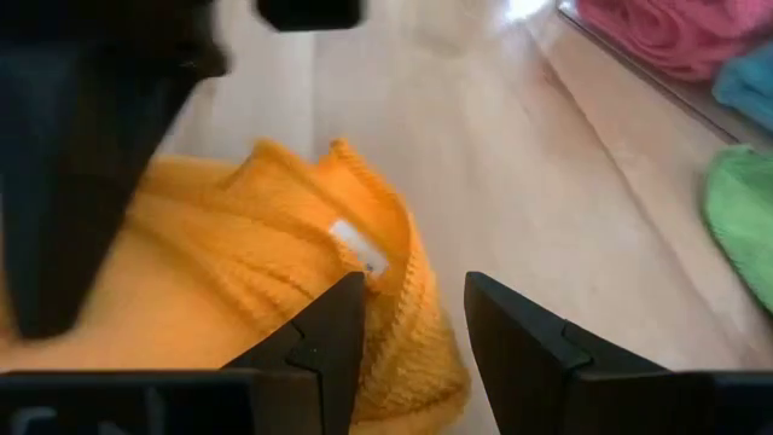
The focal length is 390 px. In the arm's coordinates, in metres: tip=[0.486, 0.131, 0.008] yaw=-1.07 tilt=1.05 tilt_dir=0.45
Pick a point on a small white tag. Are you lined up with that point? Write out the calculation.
Small white tag: pixel (360, 253)
Where the gripper would land if it went straight down: (419, 288)
Offset right in the image ≈ -0.017 m
Offset up in the image ≈ 0.014 m
Image right, in the arm's axes = (cos(yaw), sin(yaw)) = (cos(-1.07), sin(-1.07)) = (0.480, -0.877)
Image up, in the arm's axes = (-sin(yaw), cos(yaw)) = (0.877, 0.480)
Move = offset right × image right + offset up × image up = -0.017 × (0.480, -0.877) + 0.014 × (0.877, 0.480) = (0.004, 0.022) m
Goal = tip + move = (0.486, 0.131) + (0.004, 0.022) = (0.490, 0.153) m
Length of the move = √(0.004² + 0.022²) = 0.022 m
Lined up (within 0.02 m)? 0.022 ≥ 0.02, so no
